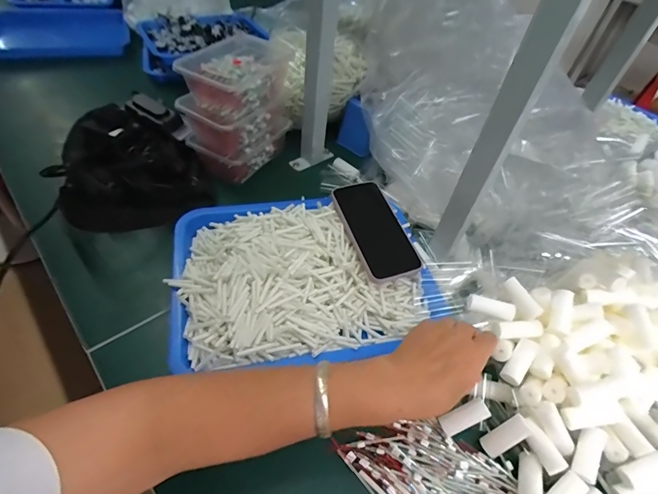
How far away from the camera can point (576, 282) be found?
17.00 inches

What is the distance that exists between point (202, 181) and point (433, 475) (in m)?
0.49

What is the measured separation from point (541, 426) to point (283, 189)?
1.628 ft

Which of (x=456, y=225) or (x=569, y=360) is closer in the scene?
(x=569, y=360)

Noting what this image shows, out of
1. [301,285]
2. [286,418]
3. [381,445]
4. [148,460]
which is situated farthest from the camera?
[301,285]

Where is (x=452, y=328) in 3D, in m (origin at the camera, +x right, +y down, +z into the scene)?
(0.122, 0.080, 0.361)

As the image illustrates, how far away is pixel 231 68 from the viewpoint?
0.52 meters

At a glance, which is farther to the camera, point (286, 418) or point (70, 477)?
point (286, 418)

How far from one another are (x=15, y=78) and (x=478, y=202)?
0.83 metres

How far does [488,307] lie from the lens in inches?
16.38

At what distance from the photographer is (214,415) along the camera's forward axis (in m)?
0.28

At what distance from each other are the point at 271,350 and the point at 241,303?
0.203ft

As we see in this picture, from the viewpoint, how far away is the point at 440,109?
0.53 meters

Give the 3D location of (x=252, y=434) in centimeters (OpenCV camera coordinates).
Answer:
(-6.1, 15.1, 29.3)

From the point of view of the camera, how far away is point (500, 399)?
0.41 m

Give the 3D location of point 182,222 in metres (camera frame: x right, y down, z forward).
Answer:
(-0.197, -0.033, 0.492)

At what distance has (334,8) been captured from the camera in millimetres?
490

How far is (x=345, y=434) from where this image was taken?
14.59 inches

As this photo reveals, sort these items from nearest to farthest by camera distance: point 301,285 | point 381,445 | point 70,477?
point 70,477
point 381,445
point 301,285

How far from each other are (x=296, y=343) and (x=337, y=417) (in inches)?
4.72

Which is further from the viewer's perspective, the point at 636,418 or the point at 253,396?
the point at 636,418

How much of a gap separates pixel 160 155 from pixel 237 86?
156 millimetres

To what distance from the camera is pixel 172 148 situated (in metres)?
0.56
